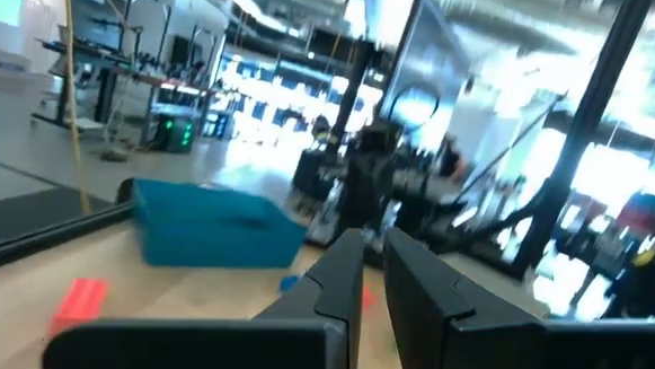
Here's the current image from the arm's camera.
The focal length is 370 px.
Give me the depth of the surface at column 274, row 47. 5.10 m
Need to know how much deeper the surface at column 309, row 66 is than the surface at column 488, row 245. 4.25 m
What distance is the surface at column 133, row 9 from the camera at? 4.40 m
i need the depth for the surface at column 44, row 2 4.65 m
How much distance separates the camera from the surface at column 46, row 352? 0.04 m
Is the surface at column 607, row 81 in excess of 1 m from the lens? No
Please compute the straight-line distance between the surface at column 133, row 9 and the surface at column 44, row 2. 1.29 m
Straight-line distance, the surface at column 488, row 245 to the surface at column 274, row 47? 4.86 m
